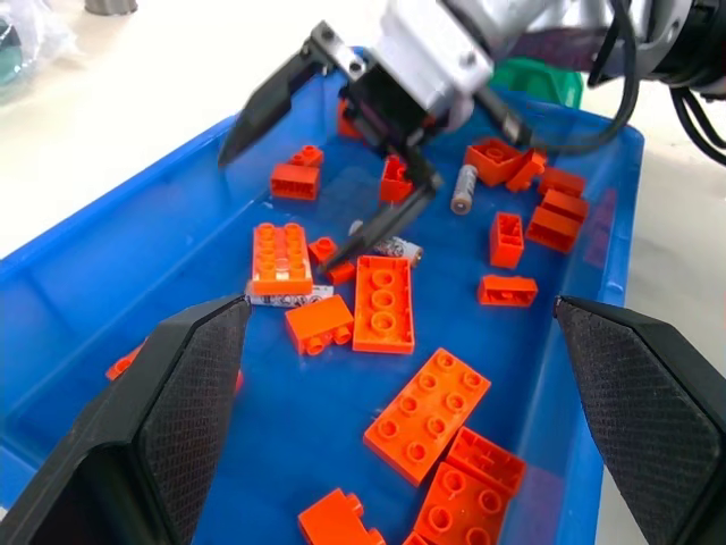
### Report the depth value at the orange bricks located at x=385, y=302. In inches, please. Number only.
9.1

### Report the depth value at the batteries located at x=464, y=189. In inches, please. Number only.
11.6

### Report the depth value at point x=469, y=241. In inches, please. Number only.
11.0

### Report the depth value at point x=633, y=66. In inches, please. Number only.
8.0

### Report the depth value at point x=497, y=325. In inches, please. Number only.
9.3

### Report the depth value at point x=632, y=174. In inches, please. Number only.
10.3

